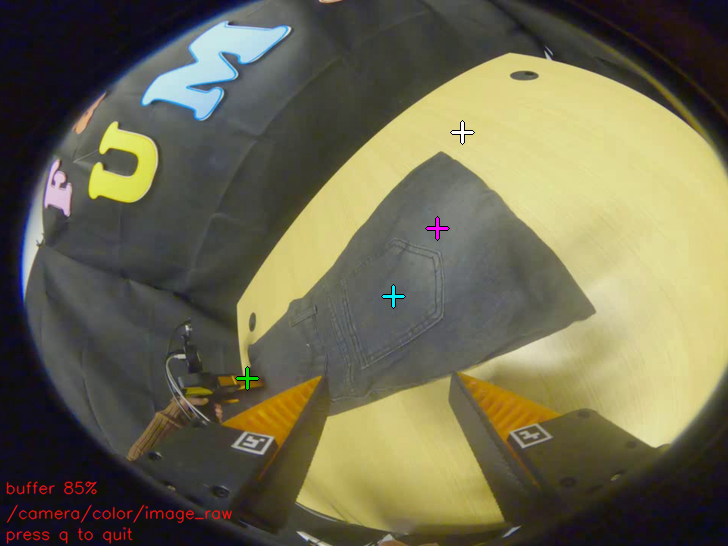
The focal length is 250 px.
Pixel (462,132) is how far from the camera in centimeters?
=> 26.3 cm
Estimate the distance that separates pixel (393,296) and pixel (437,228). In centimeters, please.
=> 8.3 cm
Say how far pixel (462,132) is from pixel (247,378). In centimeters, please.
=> 55.9 cm
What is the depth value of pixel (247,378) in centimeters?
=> 35.8 cm
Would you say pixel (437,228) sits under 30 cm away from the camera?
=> Yes
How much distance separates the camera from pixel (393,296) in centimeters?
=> 22.7 cm
